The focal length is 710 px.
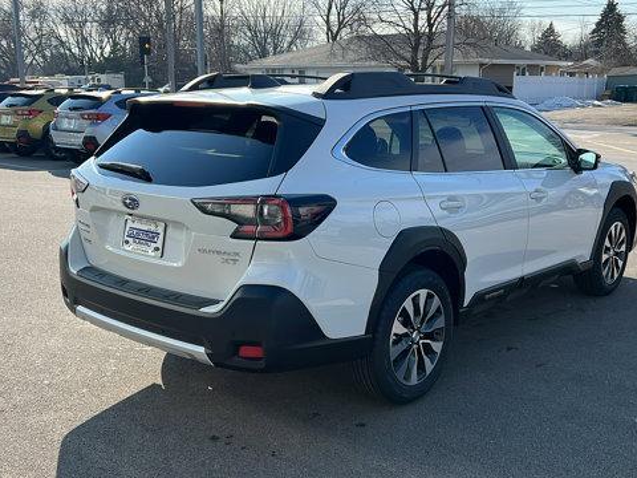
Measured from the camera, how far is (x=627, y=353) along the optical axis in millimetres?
4675

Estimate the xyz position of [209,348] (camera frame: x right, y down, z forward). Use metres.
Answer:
(-0.51, 0.51, 3.37)

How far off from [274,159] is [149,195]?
67cm

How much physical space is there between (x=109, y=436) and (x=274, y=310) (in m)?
1.14

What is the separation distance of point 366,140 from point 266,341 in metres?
1.21

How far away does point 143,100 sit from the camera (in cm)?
409

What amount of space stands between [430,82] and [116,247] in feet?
7.40

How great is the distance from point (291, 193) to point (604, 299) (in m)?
3.71

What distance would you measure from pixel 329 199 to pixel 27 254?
4937 millimetres

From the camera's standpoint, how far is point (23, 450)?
3.49 metres

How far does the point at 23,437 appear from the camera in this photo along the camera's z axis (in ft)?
11.9

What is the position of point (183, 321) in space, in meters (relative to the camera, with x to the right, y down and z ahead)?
(-0.64, 0.39, 3.42)

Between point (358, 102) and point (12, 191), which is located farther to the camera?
point (12, 191)

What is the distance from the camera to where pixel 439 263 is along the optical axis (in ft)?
13.7

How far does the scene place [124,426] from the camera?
372 centimetres

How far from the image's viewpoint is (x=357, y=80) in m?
3.91

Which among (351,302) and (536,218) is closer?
(351,302)

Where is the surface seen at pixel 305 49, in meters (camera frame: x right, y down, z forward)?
(-1.03, -15.61, 59.11)

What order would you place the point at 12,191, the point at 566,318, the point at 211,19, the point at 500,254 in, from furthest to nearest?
the point at 211,19 → the point at 12,191 → the point at 566,318 → the point at 500,254

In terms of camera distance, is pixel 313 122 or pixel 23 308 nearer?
pixel 313 122

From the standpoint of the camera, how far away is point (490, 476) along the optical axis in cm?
324

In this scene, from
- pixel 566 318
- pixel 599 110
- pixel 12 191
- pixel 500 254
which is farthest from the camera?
pixel 599 110

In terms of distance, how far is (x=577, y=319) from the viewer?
540 cm
